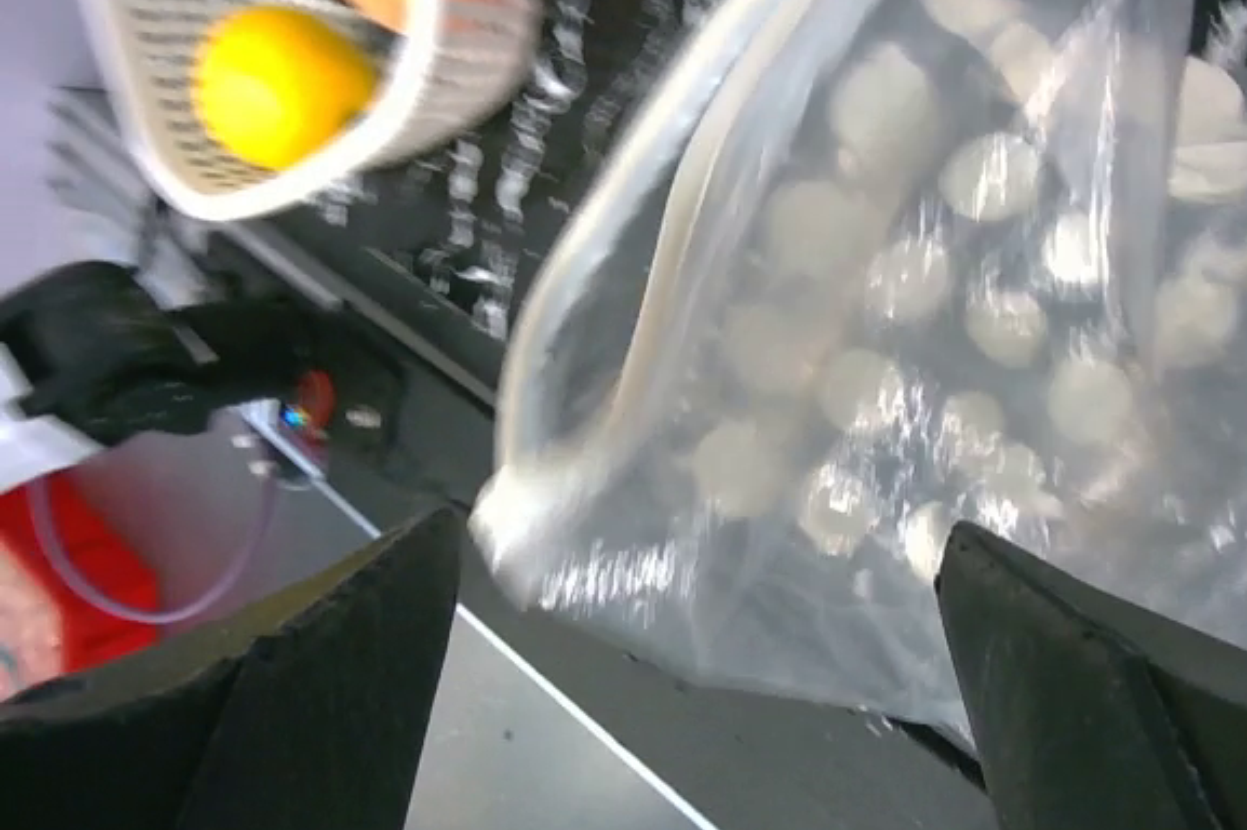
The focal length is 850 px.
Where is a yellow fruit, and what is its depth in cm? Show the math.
Pixel: (282, 83)
Endpoints: (225, 147), (323, 24)
Span in pixels = sqrt((323 - 225)^2 + (147 - 24)^2) = 157 px
Actual span: about 7.7 cm
Distance from the camera = focal length * actual span / span in pixels = 850 * 7.7 / 157 = 41.7 cm
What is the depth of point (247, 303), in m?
0.491
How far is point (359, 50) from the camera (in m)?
0.417
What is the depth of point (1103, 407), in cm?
29.7
